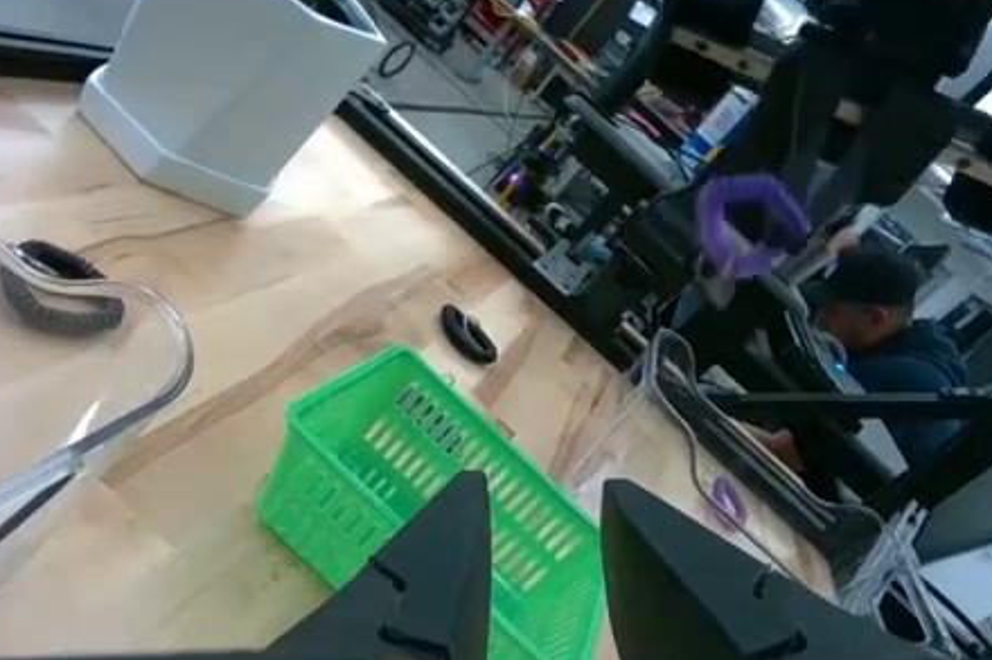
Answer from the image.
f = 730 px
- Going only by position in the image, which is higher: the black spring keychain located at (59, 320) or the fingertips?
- the black spring keychain located at (59, 320)
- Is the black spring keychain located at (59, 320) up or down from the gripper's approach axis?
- down
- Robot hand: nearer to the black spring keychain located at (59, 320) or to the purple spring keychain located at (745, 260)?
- the purple spring keychain
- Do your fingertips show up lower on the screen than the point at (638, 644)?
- no
